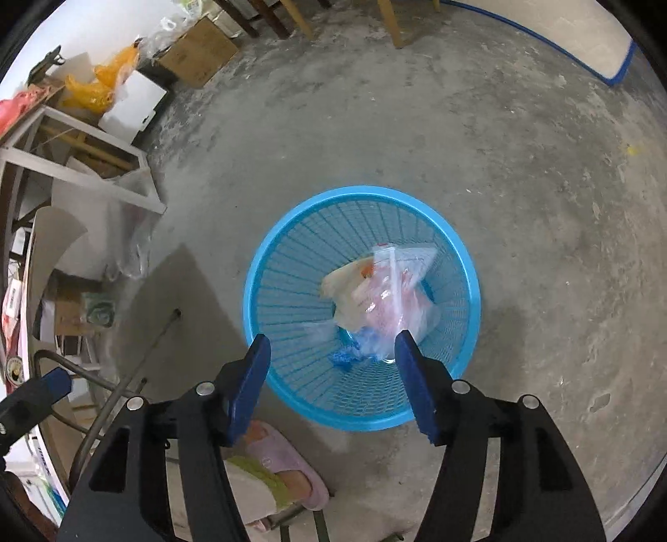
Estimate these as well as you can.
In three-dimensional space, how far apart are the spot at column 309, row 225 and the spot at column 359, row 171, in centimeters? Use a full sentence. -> The direct distance between the spot at column 309, row 225 and the spot at column 359, row 171 works out to 26.6 centimeters.
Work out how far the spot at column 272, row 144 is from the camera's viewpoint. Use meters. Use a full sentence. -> From the viewpoint of this photo, the spot at column 272, row 144 is 0.590 meters away.
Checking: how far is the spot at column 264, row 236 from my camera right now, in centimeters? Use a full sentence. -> From where the picture was taken, the spot at column 264, row 236 is about 55.7 centimeters away.
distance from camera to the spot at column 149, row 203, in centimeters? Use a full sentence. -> The estimated depth of the spot at column 149, row 203 from the camera is 71.3 centimeters.
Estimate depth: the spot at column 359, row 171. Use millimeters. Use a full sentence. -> The spot at column 359, row 171 appears at a camera distance of 488 millimeters.
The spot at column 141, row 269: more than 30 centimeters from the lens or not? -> Yes.
